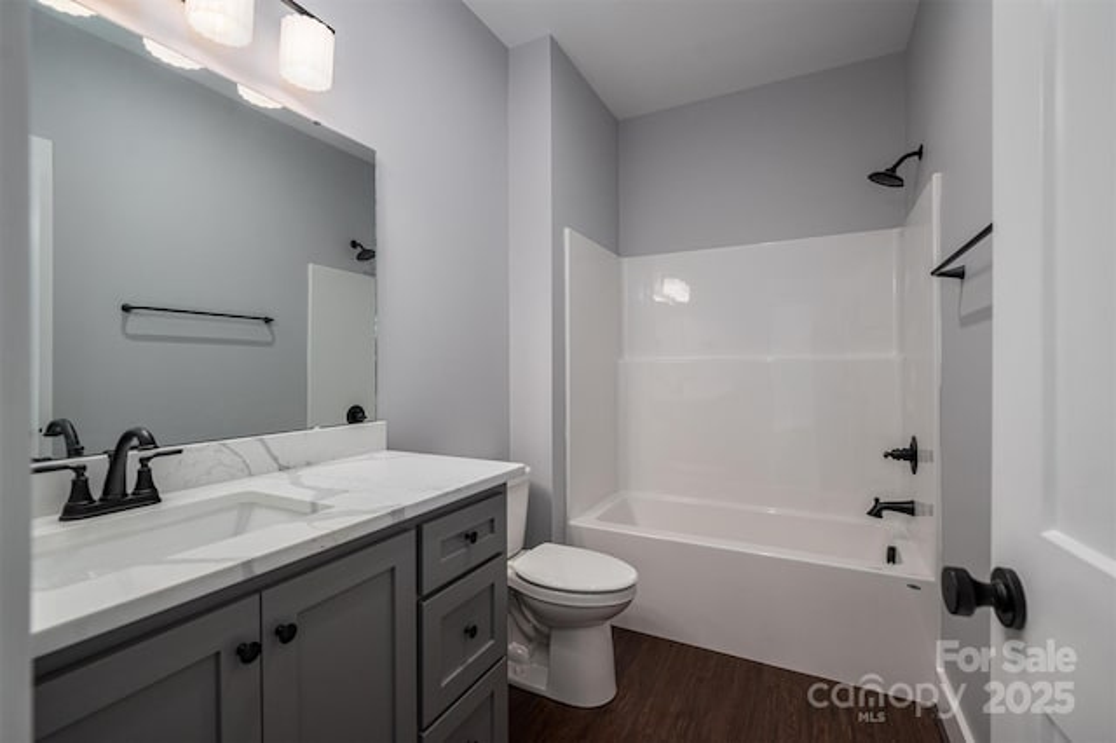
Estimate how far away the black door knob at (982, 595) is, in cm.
56.8
